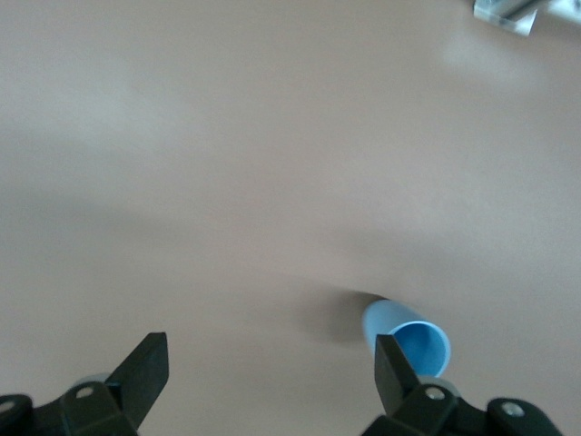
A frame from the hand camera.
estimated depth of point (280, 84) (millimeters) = 422
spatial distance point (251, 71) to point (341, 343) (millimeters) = 364
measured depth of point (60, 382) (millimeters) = 449
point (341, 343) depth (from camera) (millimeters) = 469
